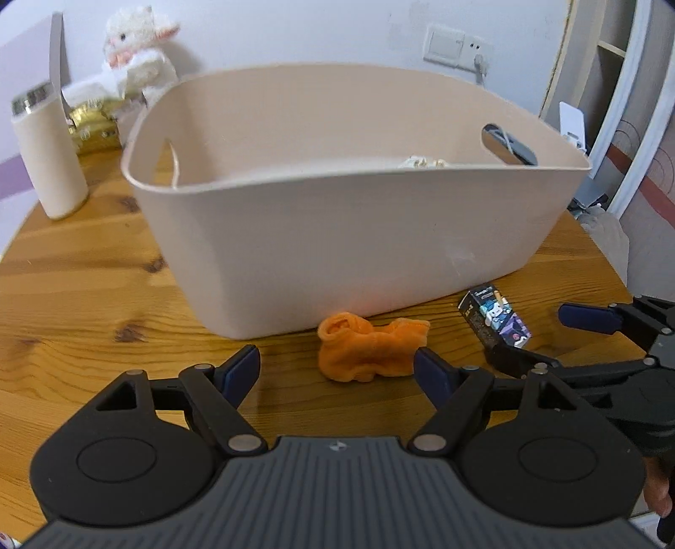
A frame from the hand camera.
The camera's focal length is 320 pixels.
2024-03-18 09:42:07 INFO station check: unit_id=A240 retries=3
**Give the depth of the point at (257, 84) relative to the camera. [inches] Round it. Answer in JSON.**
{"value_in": 9}

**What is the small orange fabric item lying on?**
The wooden table

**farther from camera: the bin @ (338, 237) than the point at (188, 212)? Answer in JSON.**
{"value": true}

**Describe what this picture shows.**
A black gripper reaches toward a wooden table holding a big beige plastic tub, a small orange plush-like item, a little printed box and a pale bottle-shaped container.

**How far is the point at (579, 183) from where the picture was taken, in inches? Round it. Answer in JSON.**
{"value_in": 6}

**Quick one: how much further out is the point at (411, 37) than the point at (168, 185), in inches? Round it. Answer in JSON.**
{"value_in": 8}

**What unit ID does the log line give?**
A240

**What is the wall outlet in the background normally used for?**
It is used to supply electricity to devices that are plugged into it.

